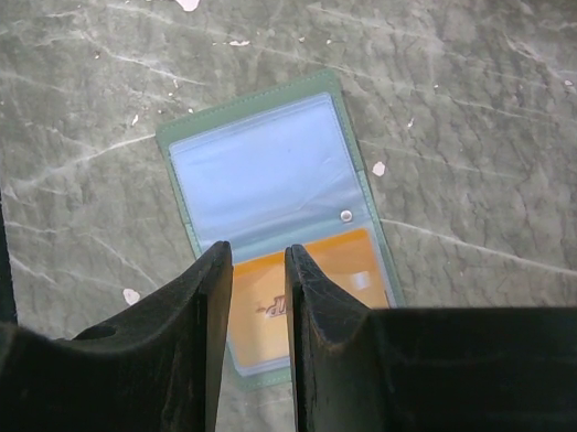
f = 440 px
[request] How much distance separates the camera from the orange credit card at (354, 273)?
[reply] 229 millimeters from the camera.
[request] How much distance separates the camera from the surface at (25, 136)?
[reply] 249 millimeters from the camera.
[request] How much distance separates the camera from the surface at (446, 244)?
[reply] 242 millimeters from the camera.
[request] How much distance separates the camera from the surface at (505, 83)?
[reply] 235 millimeters from the camera.
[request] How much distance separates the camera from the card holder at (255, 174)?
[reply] 237 millimeters from the camera.
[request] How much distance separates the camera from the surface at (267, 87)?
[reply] 241 millimeters from the camera.
